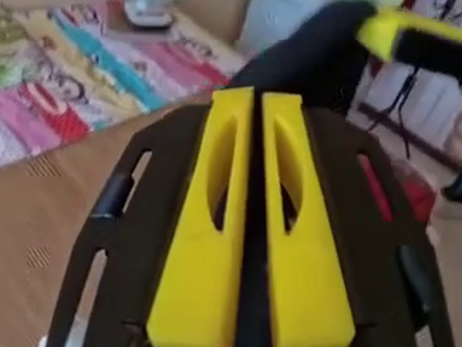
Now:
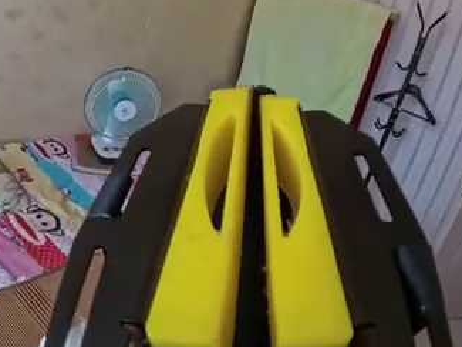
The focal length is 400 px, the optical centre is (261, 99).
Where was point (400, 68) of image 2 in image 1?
out of view
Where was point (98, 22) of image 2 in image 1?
out of view
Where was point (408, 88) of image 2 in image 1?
out of view
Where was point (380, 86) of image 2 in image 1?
out of view
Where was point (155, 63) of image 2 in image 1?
out of view
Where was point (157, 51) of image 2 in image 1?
out of view
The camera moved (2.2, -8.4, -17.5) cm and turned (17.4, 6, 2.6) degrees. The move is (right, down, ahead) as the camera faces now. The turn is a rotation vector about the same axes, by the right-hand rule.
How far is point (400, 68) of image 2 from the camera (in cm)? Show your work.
Match in image 1: out of view, so can't triangulate
Depth by eye: about 289.4 cm
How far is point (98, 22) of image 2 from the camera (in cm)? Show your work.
Match in image 1: out of view, so can't triangulate
Depth by eye: about 197.6 cm
